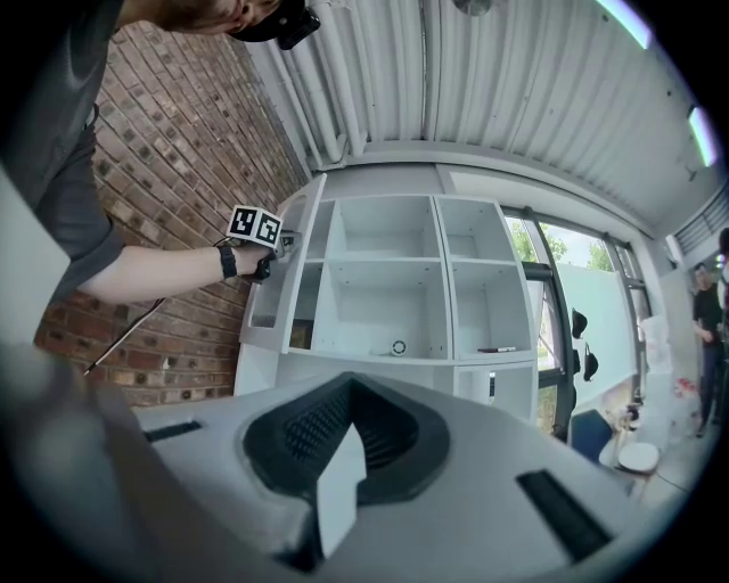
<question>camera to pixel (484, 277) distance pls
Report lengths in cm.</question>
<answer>58.4</answer>
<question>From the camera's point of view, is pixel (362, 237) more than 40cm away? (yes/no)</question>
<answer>Yes</answer>
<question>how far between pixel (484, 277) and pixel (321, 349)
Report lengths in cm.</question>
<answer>66.1</answer>
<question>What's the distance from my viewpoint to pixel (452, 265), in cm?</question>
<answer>53.7</answer>
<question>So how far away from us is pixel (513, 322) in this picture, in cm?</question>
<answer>48.2</answer>
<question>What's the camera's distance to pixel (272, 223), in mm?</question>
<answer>309</answer>
